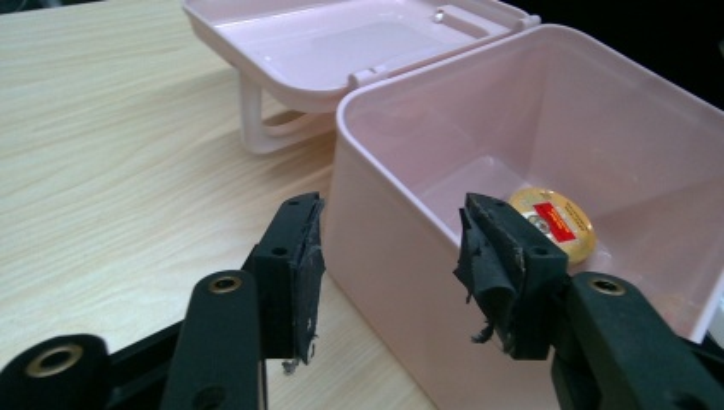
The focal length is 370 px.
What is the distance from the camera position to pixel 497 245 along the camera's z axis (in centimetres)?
8.8

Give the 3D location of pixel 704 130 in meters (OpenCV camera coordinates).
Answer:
(0.212, -0.045, 0.226)

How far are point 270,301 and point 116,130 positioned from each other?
29.3cm

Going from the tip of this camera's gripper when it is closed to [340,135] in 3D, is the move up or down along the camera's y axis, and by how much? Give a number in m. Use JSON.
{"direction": "up", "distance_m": 0.036}

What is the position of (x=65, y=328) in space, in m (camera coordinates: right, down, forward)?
(-0.164, 0.070, 0.204)

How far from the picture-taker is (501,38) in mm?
249

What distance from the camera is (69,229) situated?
0.239 meters

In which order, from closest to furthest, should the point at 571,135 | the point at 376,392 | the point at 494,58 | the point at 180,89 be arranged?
the point at 376,392, the point at 494,58, the point at 571,135, the point at 180,89

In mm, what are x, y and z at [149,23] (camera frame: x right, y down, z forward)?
(-226, -194, 393)

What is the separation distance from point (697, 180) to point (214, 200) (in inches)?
12.89

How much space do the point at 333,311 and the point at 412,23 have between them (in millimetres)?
248

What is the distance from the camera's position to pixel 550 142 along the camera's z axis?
0.306m

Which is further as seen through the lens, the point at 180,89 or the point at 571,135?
the point at 180,89

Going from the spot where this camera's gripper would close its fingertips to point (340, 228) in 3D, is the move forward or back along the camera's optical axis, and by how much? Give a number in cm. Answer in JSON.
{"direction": "forward", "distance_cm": 9.1}

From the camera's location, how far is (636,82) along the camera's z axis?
244 millimetres

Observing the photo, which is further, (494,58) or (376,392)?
(494,58)

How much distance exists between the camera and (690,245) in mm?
247

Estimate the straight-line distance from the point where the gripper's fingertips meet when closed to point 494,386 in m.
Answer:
0.098

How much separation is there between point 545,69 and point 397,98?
0.498 feet

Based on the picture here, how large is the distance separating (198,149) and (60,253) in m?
0.117

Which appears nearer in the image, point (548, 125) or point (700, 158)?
point (700, 158)

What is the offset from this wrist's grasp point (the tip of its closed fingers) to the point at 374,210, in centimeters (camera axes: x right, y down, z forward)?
(-0.4, -0.4, 5.4)

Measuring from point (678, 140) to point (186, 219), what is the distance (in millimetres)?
333

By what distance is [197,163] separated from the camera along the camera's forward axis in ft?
0.951

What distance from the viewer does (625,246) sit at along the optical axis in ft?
0.946

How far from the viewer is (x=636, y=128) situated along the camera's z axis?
254 mm

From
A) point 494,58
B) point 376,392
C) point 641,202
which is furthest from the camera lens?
point 641,202
